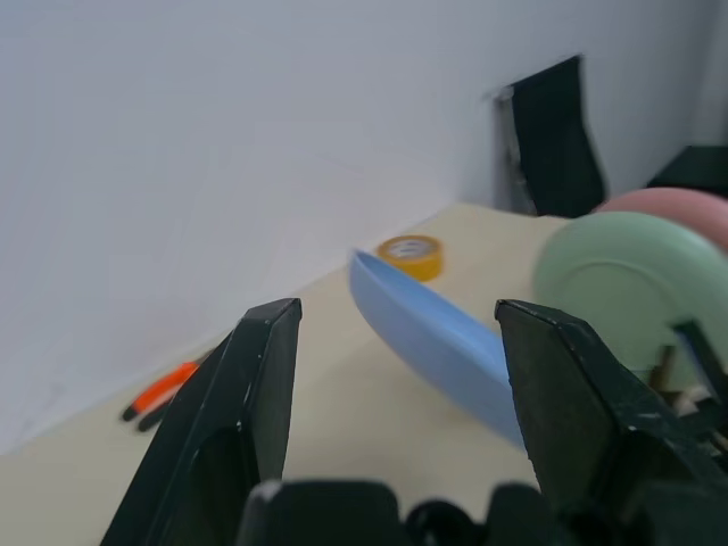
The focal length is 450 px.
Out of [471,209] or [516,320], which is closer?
[516,320]

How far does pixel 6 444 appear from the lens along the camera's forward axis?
1.506ft

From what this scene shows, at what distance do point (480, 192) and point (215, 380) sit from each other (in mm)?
963

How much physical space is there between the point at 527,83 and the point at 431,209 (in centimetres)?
37.3

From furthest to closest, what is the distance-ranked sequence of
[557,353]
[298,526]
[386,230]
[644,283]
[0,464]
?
[386,230] > [0,464] > [644,283] > [557,353] > [298,526]

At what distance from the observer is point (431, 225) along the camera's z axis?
0.820 m

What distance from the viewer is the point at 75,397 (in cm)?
49.6

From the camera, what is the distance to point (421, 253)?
0.669 m

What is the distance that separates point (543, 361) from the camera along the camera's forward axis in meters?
0.081

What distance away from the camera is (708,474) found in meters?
0.063

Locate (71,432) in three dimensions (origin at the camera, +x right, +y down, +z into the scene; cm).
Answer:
(-32.0, 17.3, 48.4)

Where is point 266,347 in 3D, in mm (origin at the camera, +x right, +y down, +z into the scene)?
(-15, 12, 72)

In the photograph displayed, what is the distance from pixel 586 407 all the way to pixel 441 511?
2.8 centimetres

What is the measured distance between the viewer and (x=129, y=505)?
5.8 centimetres

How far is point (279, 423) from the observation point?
7.5 cm

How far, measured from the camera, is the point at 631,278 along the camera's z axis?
275 millimetres

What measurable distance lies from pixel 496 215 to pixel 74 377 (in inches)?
27.38

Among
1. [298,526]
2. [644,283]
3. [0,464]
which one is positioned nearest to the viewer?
[298,526]

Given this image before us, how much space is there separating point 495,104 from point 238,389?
3.234 ft

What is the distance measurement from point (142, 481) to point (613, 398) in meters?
0.068

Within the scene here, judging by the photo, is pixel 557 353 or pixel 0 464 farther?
pixel 0 464

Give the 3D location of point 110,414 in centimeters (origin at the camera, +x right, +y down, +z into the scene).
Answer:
(-28.5, 15.8, 49.9)

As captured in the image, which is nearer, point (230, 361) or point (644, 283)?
point (230, 361)
